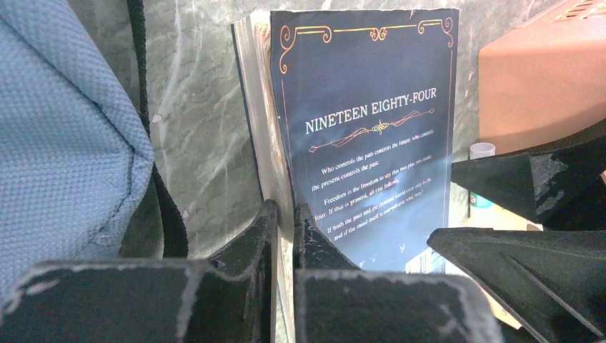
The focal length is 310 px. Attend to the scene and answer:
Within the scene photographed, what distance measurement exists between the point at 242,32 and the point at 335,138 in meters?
0.063

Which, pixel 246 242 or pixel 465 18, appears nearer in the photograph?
pixel 246 242

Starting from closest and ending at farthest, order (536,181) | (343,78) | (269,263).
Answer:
(269,263)
(343,78)
(536,181)

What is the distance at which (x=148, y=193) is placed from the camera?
0.399 ft

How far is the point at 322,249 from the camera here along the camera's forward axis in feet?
0.290

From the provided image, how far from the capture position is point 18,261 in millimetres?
67

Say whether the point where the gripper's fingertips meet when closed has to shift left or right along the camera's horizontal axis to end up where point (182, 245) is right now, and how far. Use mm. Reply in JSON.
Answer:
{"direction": "left", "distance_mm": 45}

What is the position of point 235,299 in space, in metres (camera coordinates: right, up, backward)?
(-0.010, -0.018, -0.045)

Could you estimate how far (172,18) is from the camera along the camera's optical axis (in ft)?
0.373

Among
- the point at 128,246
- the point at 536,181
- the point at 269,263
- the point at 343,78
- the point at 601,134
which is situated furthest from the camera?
the point at 536,181

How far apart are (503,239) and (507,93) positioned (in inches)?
5.96

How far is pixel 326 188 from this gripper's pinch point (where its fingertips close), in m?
0.021

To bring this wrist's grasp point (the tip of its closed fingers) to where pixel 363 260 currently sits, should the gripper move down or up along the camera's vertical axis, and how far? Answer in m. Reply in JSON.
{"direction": "down", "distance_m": 0.035}

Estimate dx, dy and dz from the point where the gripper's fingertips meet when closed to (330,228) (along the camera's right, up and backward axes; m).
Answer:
(0.021, -0.011, -0.013)

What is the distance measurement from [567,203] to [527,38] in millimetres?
128

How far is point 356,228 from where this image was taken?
175 mm

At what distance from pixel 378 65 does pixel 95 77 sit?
13.0 cm

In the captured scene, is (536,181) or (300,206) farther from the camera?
(536,181)

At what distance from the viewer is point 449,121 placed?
210 millimetres

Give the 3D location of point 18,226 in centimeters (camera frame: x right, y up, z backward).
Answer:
(-6.1, -1.1, -6.6)

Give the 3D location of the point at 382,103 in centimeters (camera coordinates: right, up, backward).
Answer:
(4.3, 3.7, -16.5)

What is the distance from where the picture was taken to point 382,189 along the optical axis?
18.1 cm

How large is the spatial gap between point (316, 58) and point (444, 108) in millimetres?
111

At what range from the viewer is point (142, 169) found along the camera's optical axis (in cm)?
7.5

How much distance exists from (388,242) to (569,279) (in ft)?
0.289

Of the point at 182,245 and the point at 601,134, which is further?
the point at 601,134

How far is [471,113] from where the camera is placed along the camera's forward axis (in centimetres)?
26.2
